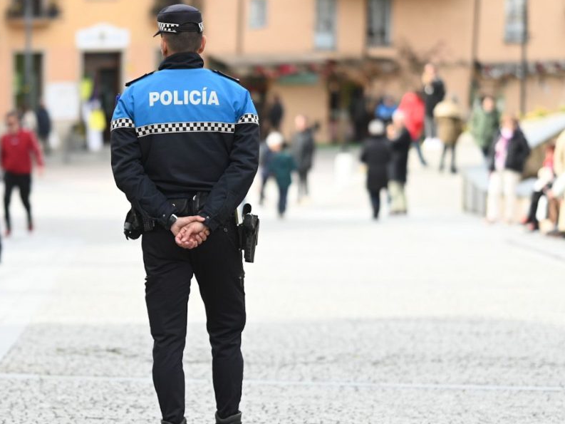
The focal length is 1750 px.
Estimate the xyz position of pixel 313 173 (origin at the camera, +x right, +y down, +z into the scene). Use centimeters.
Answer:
(74, -91, 4148)

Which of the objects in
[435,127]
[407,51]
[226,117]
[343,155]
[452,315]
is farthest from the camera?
[407,51]

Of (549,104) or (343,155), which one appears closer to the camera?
(343,155)

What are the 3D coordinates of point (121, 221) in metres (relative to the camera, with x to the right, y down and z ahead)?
(-2.39, 0.14, 25.82)

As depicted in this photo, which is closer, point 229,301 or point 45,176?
point 229,301

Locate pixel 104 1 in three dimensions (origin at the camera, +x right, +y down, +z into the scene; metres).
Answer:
(-5.19, -6.15, 50.71)

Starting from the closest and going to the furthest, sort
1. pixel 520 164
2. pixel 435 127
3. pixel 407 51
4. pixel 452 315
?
pixel 452 315
pixel 520 164
pixel 435 127
pixel 407 51

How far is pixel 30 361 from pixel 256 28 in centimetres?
4435

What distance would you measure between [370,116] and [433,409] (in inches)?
1768

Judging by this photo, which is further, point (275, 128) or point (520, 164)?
point (275, 128)

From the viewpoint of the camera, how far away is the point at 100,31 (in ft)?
165

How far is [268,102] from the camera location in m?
53.5

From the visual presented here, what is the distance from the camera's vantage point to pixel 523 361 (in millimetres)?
11171

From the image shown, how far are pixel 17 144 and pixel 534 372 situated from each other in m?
12.0

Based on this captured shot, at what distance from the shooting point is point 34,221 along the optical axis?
25.8 meters

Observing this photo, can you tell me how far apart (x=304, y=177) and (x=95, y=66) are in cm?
1988

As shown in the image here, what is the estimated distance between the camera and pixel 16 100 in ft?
161

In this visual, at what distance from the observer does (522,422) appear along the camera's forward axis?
8.69 meters

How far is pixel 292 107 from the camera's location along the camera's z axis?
54906mm

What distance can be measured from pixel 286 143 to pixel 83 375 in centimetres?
2062

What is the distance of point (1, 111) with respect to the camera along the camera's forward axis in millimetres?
49128

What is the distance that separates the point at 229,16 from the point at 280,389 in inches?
1747

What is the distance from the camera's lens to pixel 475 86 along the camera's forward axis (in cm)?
5880
